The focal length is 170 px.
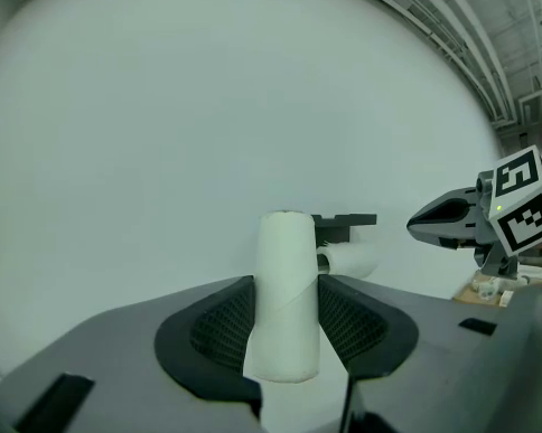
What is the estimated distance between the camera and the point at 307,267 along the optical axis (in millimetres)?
101

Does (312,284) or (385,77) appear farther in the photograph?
(385,77)

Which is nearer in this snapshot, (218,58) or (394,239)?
(218,58)

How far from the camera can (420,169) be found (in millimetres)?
482

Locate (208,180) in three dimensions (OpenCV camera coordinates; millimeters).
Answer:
(-124, -69, 323)

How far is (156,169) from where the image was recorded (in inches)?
11.75

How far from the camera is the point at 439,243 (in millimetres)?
154

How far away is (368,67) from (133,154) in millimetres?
791

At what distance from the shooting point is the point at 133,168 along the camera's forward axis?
0.943 ft

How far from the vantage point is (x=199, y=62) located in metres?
0.303

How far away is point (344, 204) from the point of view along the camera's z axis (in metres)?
0.394

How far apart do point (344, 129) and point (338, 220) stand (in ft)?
0.908

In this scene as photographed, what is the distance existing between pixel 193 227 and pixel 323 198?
0.941 ft

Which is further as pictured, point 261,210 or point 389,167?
point 389,167

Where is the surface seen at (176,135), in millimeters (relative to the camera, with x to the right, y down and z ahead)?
(-199, -161, 304)

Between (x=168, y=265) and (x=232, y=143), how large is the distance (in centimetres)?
27.9

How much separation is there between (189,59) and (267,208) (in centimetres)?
42.1

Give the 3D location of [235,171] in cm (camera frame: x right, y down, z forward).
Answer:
(-7.3, -9.0, 33.4)

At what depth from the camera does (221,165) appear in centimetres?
32.7

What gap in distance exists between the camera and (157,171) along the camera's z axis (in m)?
0.299

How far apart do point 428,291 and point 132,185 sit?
101.8 centimetres

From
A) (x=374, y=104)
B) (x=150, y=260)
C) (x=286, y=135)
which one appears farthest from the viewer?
(x=374, y=104)

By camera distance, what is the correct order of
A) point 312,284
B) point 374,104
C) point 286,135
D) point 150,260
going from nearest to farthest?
point 312,284 → point 150,260 → point 286,135 → point 374,104
